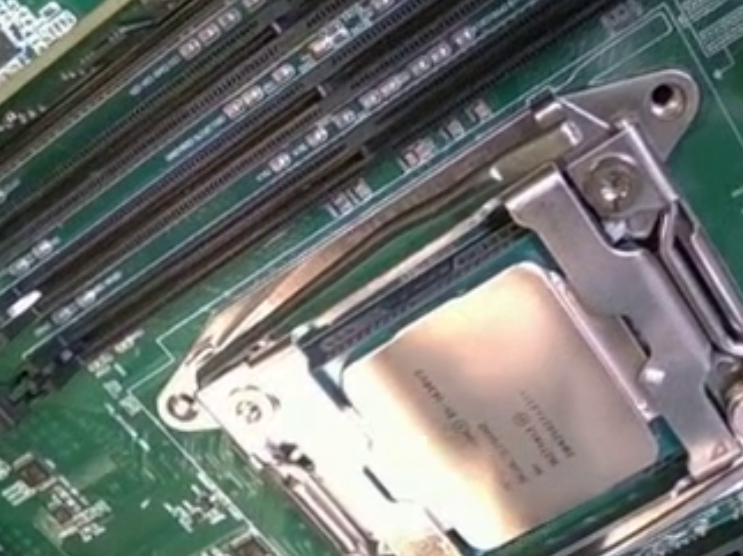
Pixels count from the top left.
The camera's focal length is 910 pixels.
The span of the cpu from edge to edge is 4.2 centimetres.
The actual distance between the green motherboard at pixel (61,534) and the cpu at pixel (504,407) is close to 8.8 centimetres.
